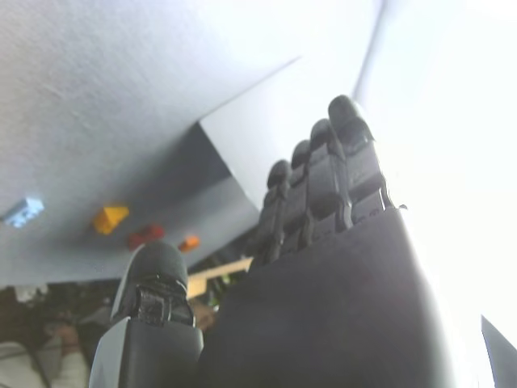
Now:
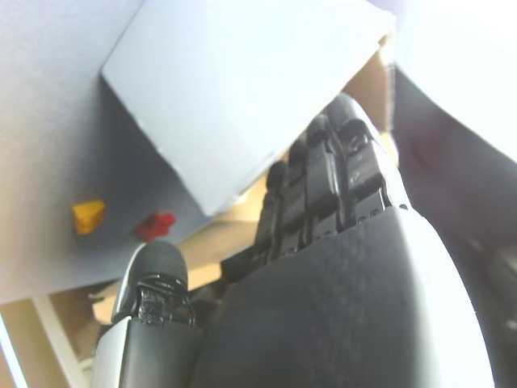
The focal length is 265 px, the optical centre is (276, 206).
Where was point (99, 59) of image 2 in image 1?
[201, 113]
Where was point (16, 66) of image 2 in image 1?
[155, 107]
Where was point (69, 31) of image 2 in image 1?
[198, 96]
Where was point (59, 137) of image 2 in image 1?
[140, 156]
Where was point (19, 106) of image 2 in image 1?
[136, 130]
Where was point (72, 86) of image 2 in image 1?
[175, 126]
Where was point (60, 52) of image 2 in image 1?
[185, 106]
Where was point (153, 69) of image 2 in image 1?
[249, 140]
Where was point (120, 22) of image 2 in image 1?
[227, 98]
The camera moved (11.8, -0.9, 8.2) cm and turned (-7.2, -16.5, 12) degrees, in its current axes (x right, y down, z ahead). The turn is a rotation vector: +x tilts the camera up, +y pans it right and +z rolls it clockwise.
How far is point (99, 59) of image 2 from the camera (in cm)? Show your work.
Same point in image 1: (201, 113)
Lens distortion: small
Corrected for the turn = (201, 113) rotated by (7.2, 16.5, -12) degrees = (256, 90)
Disparity in x = 256 − 99 = 157 px
Pixels from centre = 256 − 276 = -20 px
Depth = (focal length × move right − pixels from centre × move ahead) ÷ disparity = (265 × 11.8 − (-20) × 8.2) ÷ 157 = (3127 − (-164)) ÷ 157 = 3291 ÷ 157 = 21.0 cm
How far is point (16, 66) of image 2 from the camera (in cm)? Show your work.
Same point in image 1: (155, 107)
Lens distortion: too large to triangulate
Depth by eye ≈ 17.5 cm
